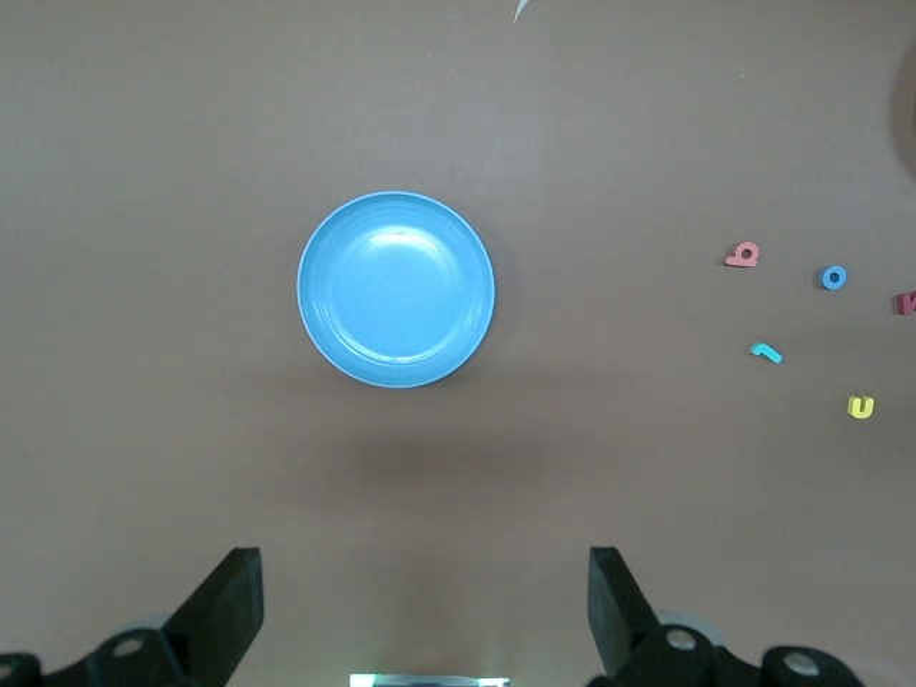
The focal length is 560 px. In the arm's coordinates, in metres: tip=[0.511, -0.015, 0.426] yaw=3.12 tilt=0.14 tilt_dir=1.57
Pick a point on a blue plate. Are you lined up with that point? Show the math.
Blue plate: at (398, 291)
Where the gripper would land: (450, 318)
Error right in the picture ≈ -0.053 m
Error up in the picture ≈ 0.030 m
Picture right, in the arm's axes = (cos(yaw), sin(yaw)) = (cos(3.12), sin(3.12)) = (-1.000, 0.022)
Picture up, in the arm's axes = (-sin(yaw), cos(yaw)) = (-0.022, -1.000)
Move = error right × picture right + error up × picture up = -0.053 × (-1.000, 0.022) + 0.030 × (-0.022, -1.000) = (0.052, -0.031) m
Goal = tip + move = (0.511, -0.015) + (0.052, -0.031) = (0.563, -0.046) m
Length of the move = √(0.052² + (-0.031)²) = 0.061 m
Lined up (within 0.02 m)? 0.061 ≥ 0.02, so no
